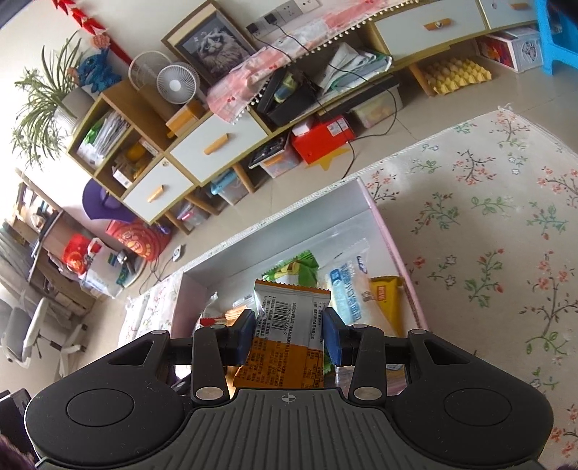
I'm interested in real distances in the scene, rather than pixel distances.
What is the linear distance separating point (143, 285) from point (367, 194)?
4.841 feet

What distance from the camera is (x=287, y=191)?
3.365 ft

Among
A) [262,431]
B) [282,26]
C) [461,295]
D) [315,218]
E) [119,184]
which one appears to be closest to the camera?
[262,431]

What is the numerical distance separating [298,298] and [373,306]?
0.065 meters

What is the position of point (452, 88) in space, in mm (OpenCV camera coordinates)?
(638, -634, 774)

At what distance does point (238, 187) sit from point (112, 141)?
612 mm

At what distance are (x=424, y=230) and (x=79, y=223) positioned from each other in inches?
84.44

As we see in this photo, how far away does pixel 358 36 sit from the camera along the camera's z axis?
0.769m

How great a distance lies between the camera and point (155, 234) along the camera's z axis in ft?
4.563

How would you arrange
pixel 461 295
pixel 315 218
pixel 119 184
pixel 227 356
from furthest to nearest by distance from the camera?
pixel 119 184 → pixel 315 218 → pixel 461 295 → pixel 227 356

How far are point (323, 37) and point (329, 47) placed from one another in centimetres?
10.9

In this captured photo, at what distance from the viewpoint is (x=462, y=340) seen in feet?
0.514

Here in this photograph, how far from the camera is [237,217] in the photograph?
1140 mm

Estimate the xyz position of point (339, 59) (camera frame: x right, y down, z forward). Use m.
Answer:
(0.173, -0.667, 0.763)

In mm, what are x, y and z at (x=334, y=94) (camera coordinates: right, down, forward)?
(155, -537, 816)

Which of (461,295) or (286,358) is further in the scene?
(461,295)

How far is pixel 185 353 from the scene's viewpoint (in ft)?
0.281

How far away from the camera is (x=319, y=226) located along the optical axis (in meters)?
0.295

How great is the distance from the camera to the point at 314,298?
129 millimetres

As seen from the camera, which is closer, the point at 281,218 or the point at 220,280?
the point at 281,218

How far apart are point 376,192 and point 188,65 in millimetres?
961

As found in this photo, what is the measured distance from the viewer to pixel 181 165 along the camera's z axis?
1016 mm

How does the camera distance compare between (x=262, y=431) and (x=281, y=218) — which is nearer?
(x=262, y=431)
